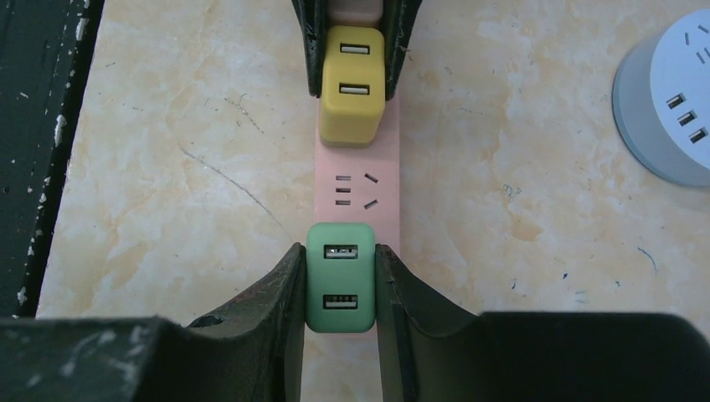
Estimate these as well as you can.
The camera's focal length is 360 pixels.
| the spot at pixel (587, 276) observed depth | 225 millimetres |
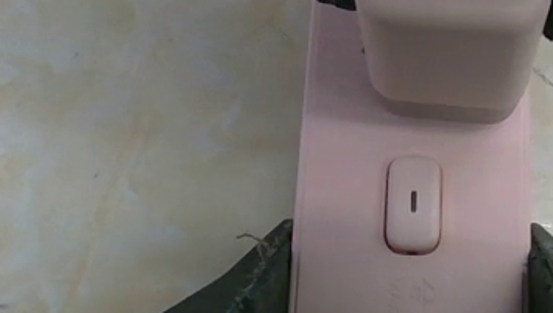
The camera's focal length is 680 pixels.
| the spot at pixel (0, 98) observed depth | 183 millimetres |
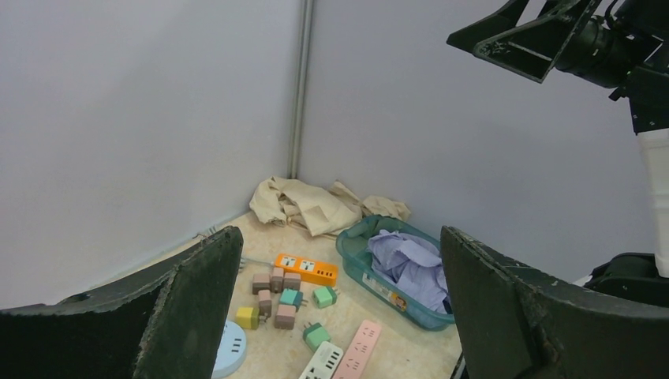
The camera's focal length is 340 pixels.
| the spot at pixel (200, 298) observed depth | 104 millimetres |
